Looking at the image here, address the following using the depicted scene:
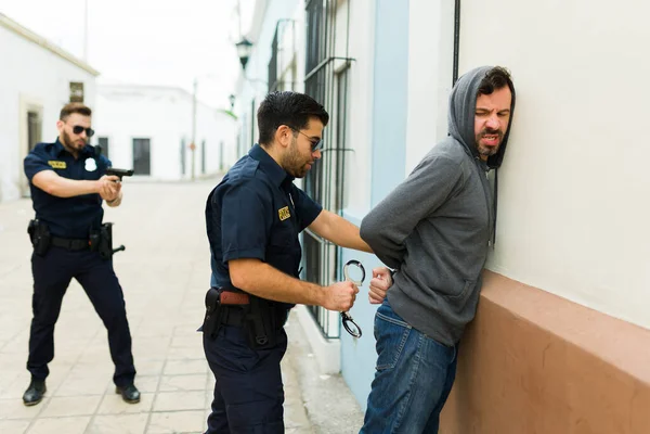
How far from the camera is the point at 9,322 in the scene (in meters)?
5.63

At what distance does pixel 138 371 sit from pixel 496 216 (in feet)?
10.7

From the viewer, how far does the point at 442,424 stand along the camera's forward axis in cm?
247

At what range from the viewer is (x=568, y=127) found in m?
1.67

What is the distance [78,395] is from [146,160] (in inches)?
1345

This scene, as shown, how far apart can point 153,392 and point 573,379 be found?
3.23 m

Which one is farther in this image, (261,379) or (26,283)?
(26,283)

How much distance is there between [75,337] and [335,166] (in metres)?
2.75

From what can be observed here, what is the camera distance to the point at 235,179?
6.90 ft

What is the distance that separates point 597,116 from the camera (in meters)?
1.52

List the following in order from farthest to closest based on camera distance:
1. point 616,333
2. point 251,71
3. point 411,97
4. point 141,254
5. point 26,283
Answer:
point 251,71, point 141,254, point 26,283, point 411,97, point 616,333

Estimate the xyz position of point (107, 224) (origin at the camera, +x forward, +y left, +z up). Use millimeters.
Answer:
(3891, 1398, -45)

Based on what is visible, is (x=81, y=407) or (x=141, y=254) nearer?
(x=81, y=407)

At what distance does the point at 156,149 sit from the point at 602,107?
120 ft

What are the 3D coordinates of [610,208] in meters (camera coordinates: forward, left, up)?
(1.48, -0.70, 0.02)

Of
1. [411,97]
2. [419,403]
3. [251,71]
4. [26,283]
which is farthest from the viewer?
[251,71]

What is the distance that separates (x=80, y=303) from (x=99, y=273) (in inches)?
114

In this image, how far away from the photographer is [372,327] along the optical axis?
3.39 m

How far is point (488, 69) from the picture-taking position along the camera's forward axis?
189 centimetres

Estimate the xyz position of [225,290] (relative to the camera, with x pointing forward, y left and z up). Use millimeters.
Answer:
(2238, 367, -271)

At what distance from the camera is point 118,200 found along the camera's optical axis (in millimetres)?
3883

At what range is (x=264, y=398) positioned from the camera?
220 centimetres

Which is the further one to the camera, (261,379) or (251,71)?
(251,71)
